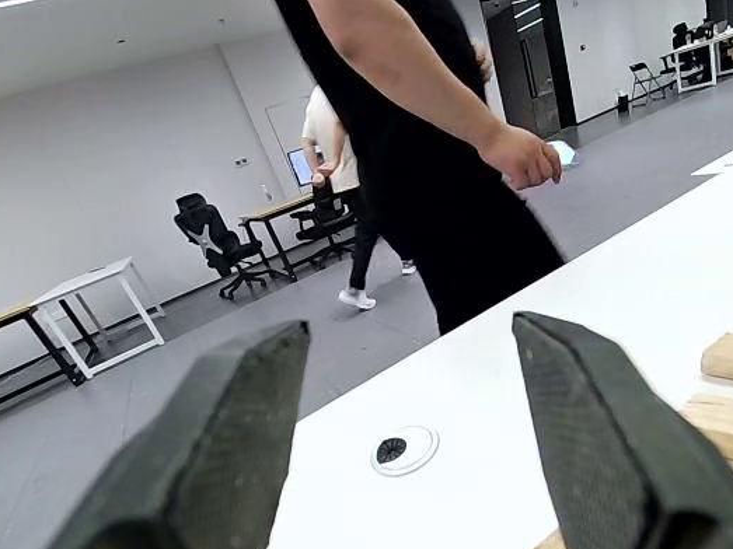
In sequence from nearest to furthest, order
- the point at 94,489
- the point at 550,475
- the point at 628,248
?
the point at 94,489 → the point at 550,475 → the point at 628,248

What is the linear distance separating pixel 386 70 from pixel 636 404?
2.085 ft

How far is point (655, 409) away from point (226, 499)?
2.51 inches

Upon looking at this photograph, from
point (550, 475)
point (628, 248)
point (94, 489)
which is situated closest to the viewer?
point (94, 489)

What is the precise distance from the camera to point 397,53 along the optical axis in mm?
606

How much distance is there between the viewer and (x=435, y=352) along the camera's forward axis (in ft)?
1.697

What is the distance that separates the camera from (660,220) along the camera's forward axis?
704mm

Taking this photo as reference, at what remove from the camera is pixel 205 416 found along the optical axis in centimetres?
6.1

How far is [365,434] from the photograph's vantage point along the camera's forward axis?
40.5 centimetres

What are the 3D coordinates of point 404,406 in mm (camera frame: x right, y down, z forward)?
(40, 138, 428)

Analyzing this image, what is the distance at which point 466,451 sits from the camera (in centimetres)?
34.3

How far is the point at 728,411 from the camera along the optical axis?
266 millimetres

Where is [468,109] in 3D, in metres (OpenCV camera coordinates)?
(0.150, -0.239, 0.636)

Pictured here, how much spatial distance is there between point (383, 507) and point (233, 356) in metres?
0.297

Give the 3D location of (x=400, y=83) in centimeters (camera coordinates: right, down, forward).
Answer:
(4.8, -26.8, 62.3)

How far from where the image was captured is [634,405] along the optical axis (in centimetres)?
5.8

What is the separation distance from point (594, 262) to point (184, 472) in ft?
2.225

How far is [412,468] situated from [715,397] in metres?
0.232

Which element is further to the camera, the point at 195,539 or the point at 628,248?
the point at 628,248

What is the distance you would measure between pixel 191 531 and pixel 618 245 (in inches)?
29.11

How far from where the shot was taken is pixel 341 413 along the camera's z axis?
453mm

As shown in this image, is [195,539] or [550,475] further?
[550,475]

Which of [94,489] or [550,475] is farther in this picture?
[550,475]
